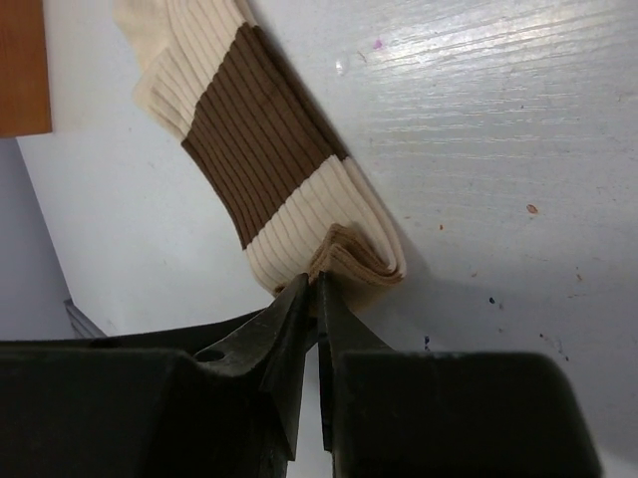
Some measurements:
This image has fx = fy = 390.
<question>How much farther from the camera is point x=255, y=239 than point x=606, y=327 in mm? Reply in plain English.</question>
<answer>My estimate is 83 mm.</answer>
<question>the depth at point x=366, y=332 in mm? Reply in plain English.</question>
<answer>Estimated at 91 mm.</answer>
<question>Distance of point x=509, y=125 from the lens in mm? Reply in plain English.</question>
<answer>Estimated at 102 mm.</answer>
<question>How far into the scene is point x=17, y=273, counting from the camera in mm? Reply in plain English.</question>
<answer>Around 599 mm.</answer>
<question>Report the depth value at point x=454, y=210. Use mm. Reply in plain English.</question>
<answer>Around 120 mm.</answer>
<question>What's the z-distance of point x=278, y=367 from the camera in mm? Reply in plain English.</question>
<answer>Point x=278, y=367 sits about 66 mm away.</answer>
